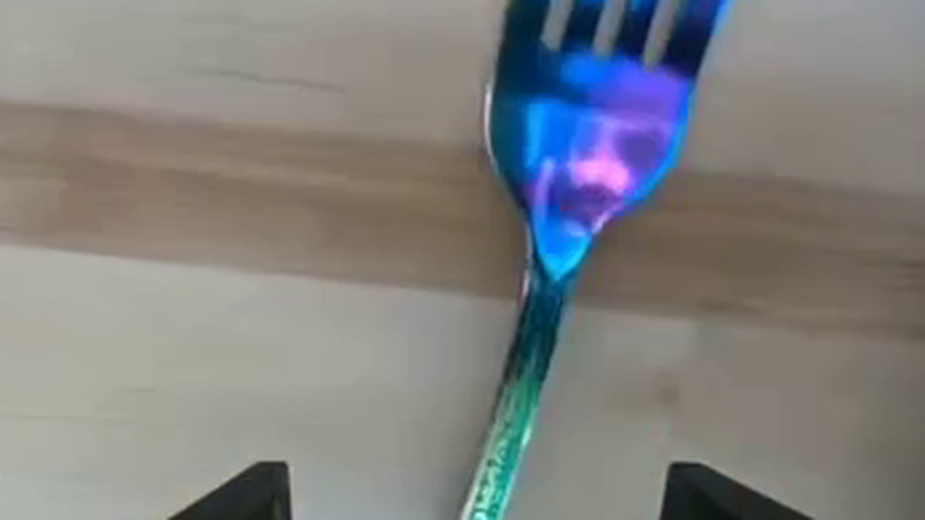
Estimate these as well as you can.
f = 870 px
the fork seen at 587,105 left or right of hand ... right
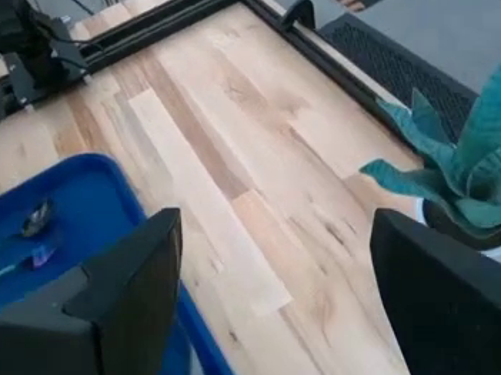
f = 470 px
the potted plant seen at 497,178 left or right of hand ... right
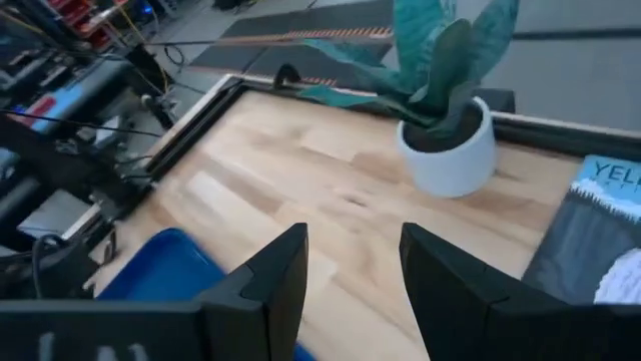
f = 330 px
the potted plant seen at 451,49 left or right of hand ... right
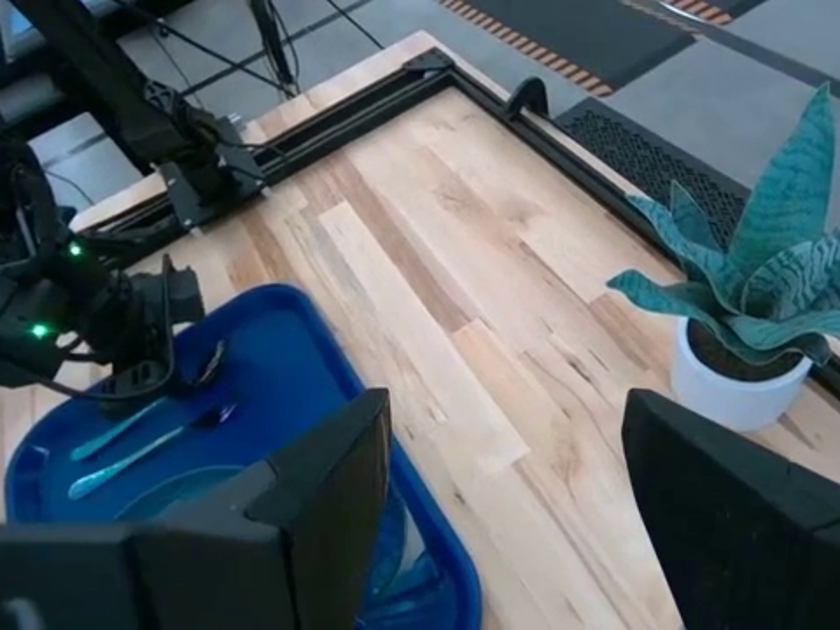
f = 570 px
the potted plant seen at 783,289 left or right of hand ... right
